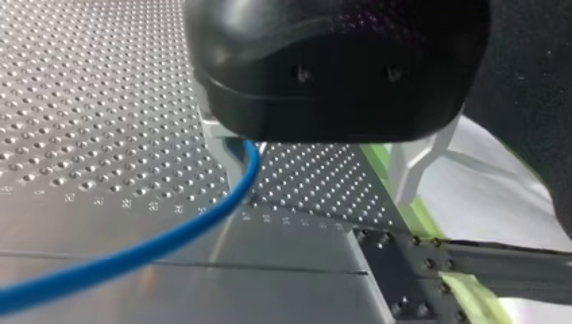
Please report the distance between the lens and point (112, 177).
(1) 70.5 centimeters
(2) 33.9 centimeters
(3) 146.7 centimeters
(2) 33.9 centimeters
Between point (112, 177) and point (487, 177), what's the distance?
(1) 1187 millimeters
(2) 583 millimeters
(2) 583 millimeters
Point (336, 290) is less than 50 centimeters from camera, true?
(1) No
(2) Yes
(2) Yes
